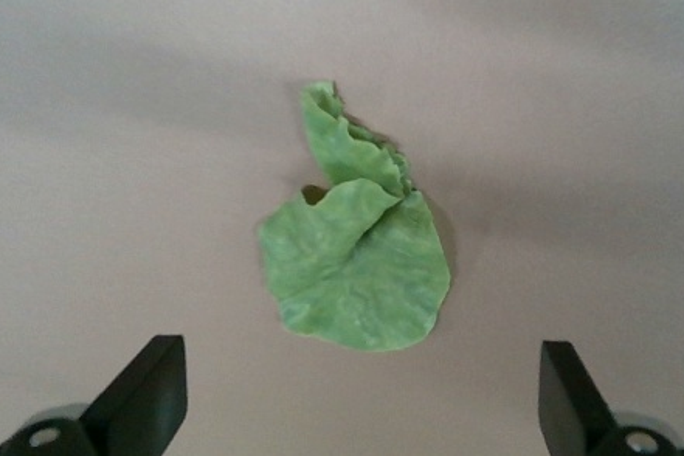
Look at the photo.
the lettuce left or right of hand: Left.
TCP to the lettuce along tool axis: 15 cm.
